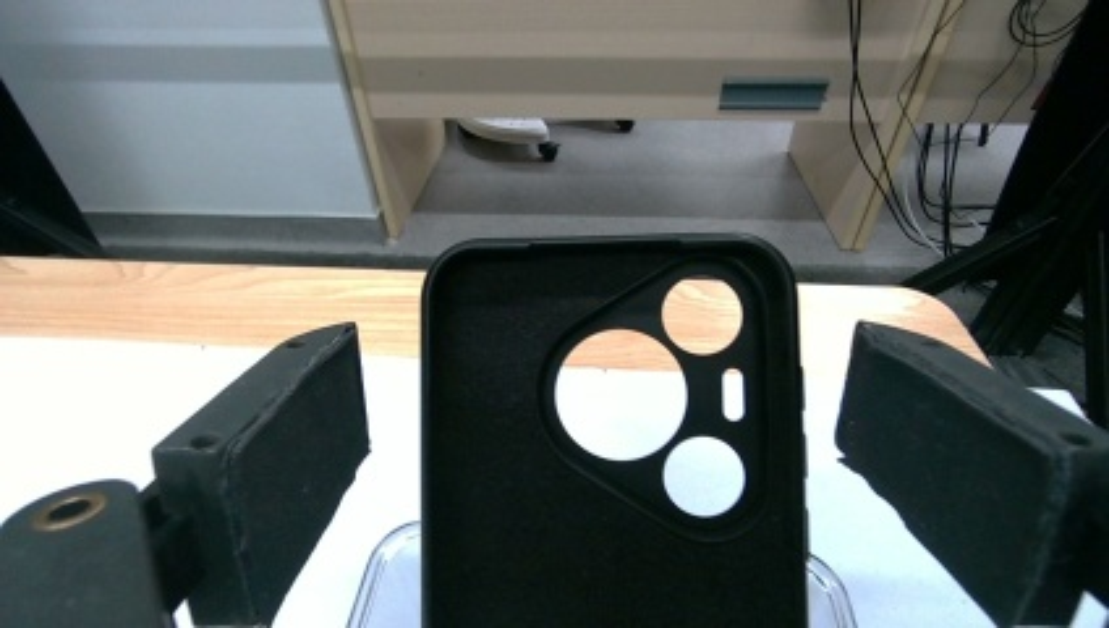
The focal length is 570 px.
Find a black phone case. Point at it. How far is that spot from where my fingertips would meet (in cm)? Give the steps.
Where the fingertips would meet: pixel (598, 346), depth ≈ 11.2 cm
Black phone case: pixel (563, 545), depth ≈ 12.0 cm
Ahead = object depth - fingertip depth = 12.0 - 11.2 = 0.8 cm
Right of the fingertips ≈ -0.7 cm
Down from the fingertips ≈ 4.3 cm
Total distance = sqrt(ahead^2 + right^2 + down^2) = sqrt(0.8^2 + (-0.7)^2 + 4.3^2) = 4.4 cm
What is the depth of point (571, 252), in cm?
12.1
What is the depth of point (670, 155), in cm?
183.7
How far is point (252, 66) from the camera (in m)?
1.22
